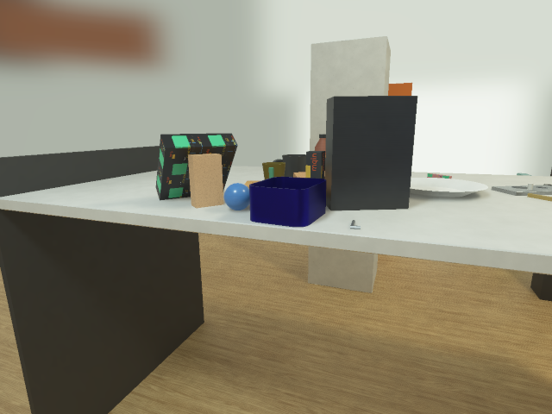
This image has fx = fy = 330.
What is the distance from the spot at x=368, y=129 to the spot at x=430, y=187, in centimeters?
38.7 centimeters
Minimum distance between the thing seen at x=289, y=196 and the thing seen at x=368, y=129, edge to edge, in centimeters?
1.5 centimeters
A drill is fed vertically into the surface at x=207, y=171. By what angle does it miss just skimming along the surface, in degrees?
0 degrees
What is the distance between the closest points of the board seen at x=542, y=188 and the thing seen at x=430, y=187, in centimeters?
5.2 centimeters
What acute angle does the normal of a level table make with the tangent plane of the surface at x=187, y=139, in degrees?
50 degrees
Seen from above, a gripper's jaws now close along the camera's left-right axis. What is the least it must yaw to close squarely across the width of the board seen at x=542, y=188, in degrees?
84 degrees
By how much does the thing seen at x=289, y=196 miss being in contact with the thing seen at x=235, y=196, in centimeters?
3.1 centimeters
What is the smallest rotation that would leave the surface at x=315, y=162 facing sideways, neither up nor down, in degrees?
0 degrees
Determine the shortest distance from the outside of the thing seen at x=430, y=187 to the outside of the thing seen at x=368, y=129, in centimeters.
7.5 centimeters
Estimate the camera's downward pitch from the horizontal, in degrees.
13 degrees
